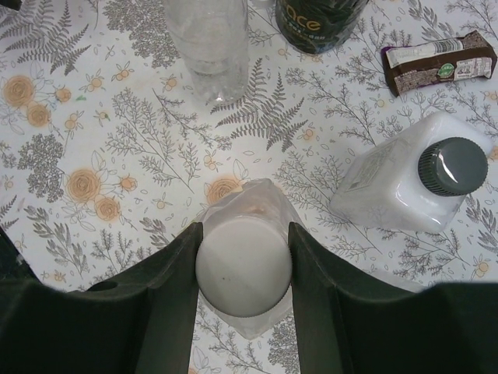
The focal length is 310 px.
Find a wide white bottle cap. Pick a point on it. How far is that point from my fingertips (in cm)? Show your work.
Where the fingertips would meet: at (246, 229), depth ≈ 14.9 cm
Wide white bottle cap: at (244, 261), depth ≈ 12.4 cm
Ahead = object depth − fingertip depth = 12.4 − 14.9 = -2.5 cm
Right of the fingertips ≈ 0.0 cm
Down from the fingertips ≈ 1.0 cm
Straight-line distance = √(ahead² + right² + down²) = √((-2.5)² + 0.0² + 1.0²) = 2.7 cm
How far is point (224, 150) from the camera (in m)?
0.36
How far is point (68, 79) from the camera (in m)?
0.38
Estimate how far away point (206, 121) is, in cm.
36.8
